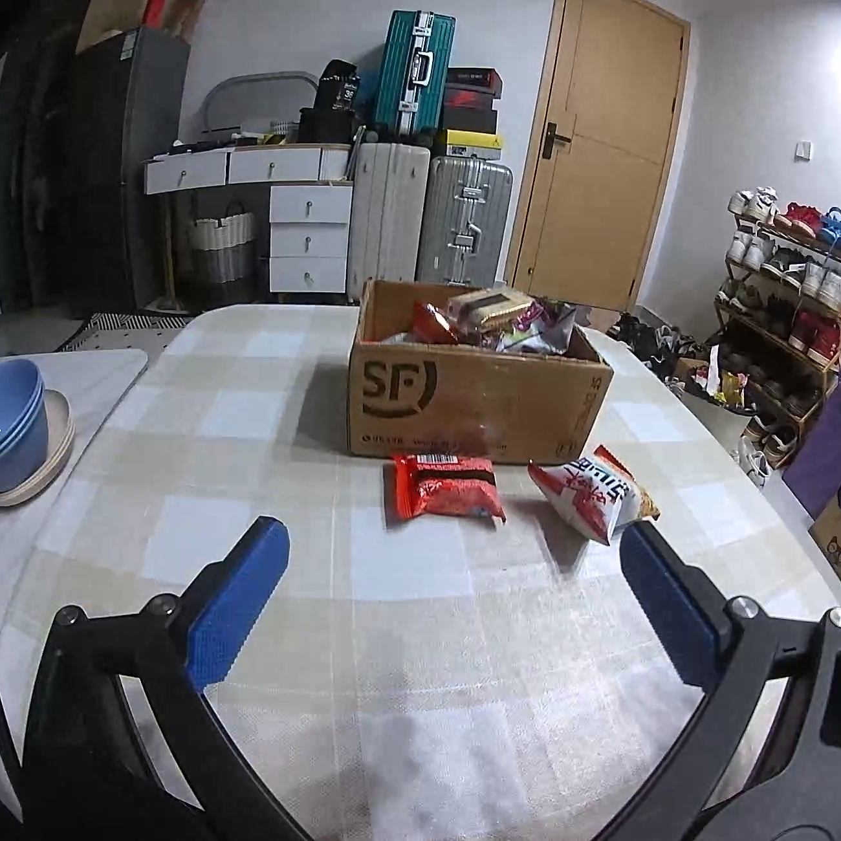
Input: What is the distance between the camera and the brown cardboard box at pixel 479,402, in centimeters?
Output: 31 centimeters
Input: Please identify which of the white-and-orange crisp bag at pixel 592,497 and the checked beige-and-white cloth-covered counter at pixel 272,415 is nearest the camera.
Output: the white-and-orange crisp bag
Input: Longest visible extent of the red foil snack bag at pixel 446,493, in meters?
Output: 0.09 meters
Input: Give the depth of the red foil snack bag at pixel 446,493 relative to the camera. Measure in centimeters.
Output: 29 centimeters
